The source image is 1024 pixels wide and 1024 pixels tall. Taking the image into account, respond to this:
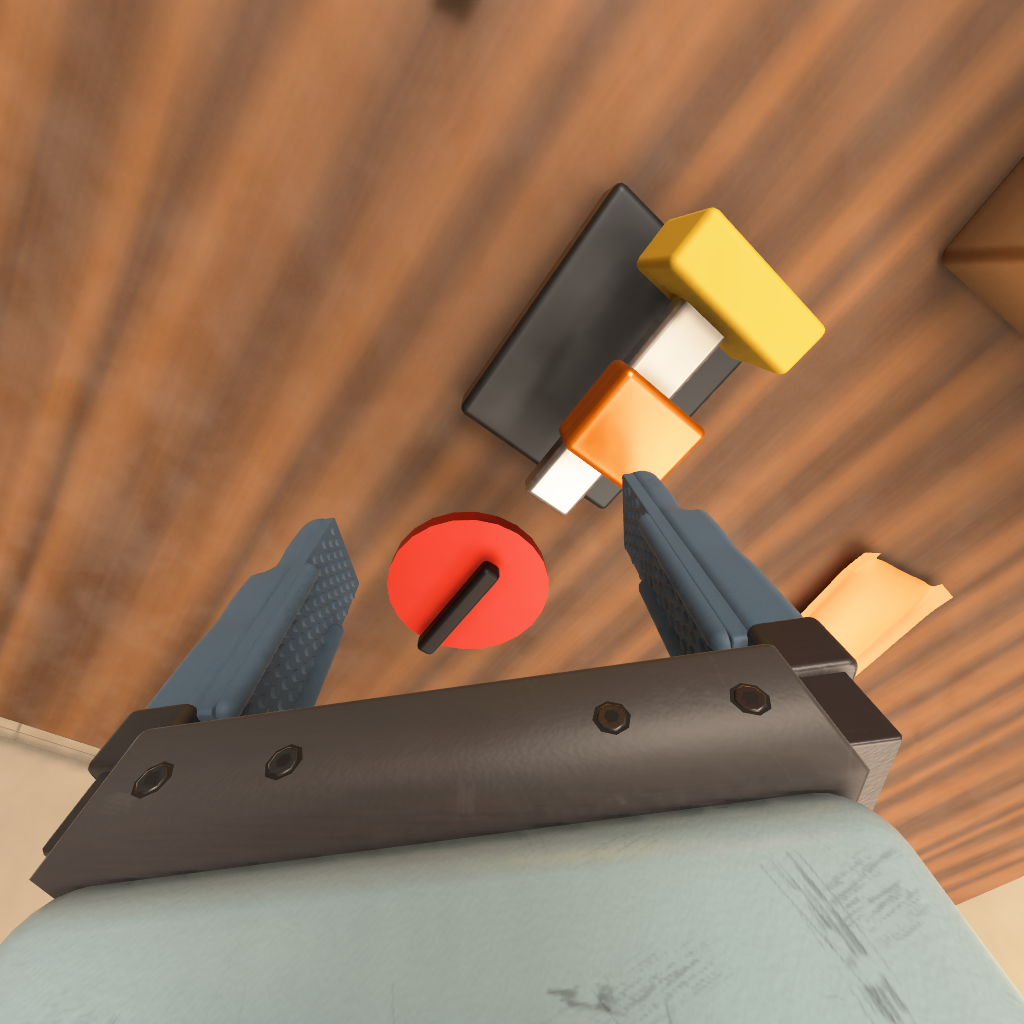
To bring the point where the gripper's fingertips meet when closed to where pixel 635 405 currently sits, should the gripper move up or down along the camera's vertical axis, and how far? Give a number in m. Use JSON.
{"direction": "up", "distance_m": 0.043}

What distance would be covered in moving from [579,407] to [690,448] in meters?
0.04

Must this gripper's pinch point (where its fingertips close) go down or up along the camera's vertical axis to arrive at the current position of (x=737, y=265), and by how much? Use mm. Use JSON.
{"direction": "up", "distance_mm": 84}

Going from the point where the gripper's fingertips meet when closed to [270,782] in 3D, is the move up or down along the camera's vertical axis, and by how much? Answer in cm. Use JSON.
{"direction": "down", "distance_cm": 2.8}

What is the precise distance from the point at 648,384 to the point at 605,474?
1.36 inches

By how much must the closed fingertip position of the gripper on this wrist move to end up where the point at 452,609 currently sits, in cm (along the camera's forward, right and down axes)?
(6.4, -1.9, 4.0)

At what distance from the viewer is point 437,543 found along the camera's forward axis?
0.21 m

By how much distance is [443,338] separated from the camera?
0.759ft

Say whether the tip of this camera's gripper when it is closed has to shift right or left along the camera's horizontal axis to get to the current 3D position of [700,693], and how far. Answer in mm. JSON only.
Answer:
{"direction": "right", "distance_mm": 34}

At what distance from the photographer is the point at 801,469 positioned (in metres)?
0.28

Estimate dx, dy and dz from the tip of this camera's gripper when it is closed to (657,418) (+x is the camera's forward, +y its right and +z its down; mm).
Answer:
(3, 60, -39)

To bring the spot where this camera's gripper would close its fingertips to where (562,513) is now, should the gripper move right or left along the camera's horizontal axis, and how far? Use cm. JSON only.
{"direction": "right", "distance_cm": 3.2}

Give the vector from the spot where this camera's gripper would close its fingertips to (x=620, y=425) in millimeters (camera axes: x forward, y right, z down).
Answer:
(3, 47, -37)

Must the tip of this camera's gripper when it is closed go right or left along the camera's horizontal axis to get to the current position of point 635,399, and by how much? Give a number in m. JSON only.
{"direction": "right", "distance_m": 0.051}

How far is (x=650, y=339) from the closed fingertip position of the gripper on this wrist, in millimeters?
96

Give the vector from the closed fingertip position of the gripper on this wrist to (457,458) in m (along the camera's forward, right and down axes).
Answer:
(0.109, -0.022, -0.038)

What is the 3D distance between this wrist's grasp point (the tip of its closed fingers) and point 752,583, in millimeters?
86

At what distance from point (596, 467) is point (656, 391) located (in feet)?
0.11

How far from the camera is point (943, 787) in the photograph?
44.9 cm

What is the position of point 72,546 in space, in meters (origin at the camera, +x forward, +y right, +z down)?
(0.279, -0.273, 0.021)
